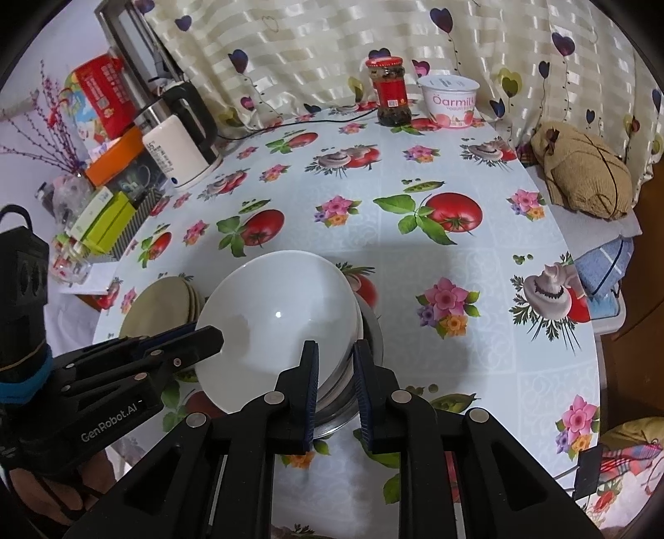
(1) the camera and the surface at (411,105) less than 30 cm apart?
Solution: No.
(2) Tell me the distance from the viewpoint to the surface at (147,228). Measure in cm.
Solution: 46.7 cm.
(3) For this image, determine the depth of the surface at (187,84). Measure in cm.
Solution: 32.8 cm.
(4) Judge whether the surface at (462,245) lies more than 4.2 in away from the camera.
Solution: Yes.
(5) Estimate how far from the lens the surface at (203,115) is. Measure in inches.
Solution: 15.2 in.
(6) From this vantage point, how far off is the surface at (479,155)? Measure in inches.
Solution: 12.0 in.
